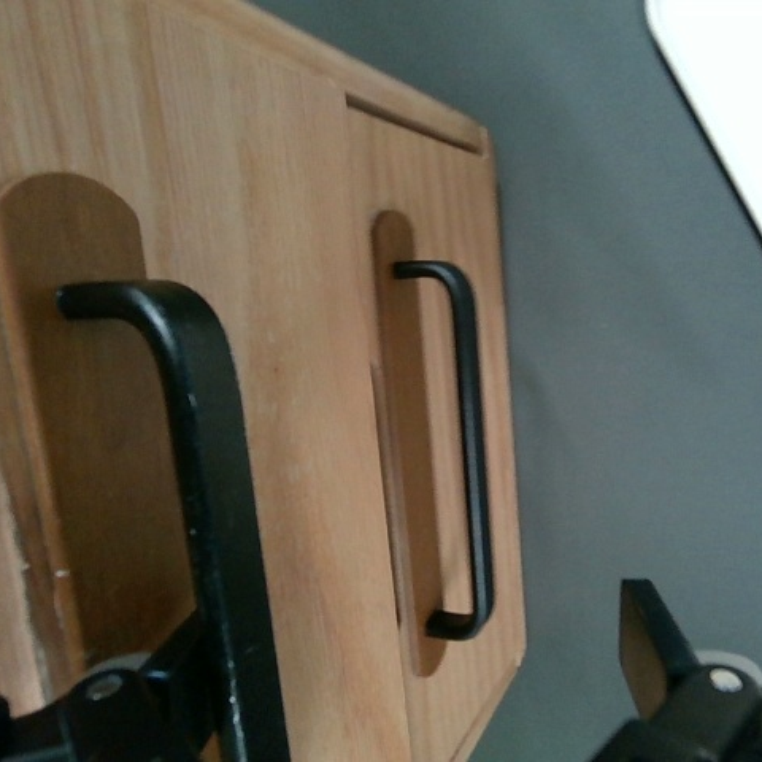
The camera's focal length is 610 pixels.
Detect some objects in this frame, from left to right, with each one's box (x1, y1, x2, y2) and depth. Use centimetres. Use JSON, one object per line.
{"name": "black metal handle", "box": [57, 281, 289, 762], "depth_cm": 11.0}
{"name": "black metal handle", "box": [394, 260, 495, 640], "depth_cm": 28.2}

